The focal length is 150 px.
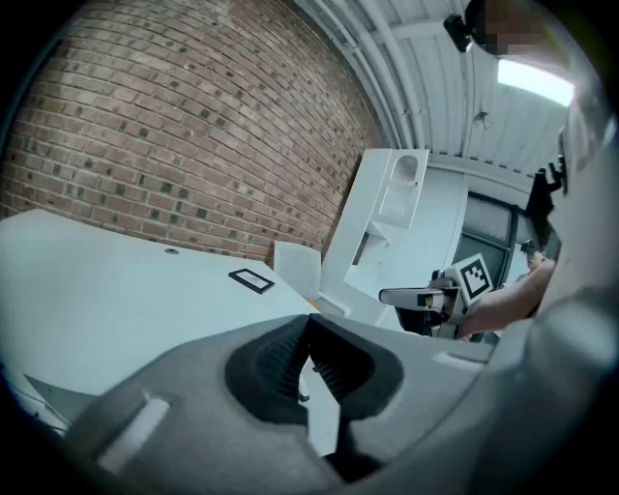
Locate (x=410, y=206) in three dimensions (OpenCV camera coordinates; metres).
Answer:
(0.684, -0.257, 0.854)

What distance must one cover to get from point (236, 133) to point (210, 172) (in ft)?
0.72

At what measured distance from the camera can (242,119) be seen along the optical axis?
524mm

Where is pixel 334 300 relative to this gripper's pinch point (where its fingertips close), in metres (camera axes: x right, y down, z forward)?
(0.185, 0.376, 0.961)

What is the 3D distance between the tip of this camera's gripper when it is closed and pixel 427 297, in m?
0.20

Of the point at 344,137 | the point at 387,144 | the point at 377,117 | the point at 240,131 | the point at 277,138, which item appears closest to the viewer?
the point at 240,131

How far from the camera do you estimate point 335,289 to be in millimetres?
1090

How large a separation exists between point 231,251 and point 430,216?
243.6cm

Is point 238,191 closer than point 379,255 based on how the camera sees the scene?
Yes

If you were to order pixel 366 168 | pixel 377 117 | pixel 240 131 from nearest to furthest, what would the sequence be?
1. pixel 240 131
2. pixel 366 168
3. pixel 377 117

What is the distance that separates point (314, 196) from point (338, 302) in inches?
31.53

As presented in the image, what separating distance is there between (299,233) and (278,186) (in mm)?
365

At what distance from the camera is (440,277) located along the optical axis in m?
0.21

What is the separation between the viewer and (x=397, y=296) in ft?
0.69

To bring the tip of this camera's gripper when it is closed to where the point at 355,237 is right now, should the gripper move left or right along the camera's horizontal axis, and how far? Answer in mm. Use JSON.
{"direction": "right", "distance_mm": 345}

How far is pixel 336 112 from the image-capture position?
34.12 inches

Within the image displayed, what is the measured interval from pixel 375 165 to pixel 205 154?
3.888 ft

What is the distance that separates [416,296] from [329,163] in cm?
105.7

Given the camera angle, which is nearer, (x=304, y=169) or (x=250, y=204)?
(x=250, y=204)

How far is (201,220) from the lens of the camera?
576 millimetres

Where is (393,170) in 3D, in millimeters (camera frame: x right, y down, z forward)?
(654, -575, 975)

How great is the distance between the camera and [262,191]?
0.74 meters

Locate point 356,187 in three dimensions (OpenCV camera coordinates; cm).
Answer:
(39.9, -48.4, 115.3)

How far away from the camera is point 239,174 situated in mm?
625

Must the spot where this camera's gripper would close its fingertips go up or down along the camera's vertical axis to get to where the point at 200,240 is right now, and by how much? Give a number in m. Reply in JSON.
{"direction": "up", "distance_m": 0.073}

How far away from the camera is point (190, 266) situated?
0.43 metres
